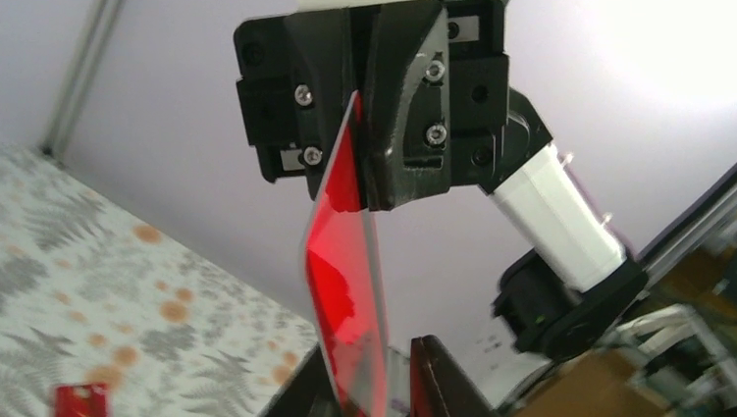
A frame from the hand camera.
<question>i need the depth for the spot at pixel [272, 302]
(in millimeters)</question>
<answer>791 millimeters.</answer>
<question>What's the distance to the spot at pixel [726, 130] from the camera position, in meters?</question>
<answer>0.672 meters.</answer>
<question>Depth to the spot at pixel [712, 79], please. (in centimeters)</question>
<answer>64.7 centimeters.</answer>
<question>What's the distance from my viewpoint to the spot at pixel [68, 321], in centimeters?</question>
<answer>53.6 centimeters.</answer>
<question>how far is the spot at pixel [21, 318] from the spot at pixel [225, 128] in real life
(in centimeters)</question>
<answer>40.2 centimeters.</answer>
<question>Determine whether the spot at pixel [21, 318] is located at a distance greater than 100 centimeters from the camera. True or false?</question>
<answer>False.</answer>
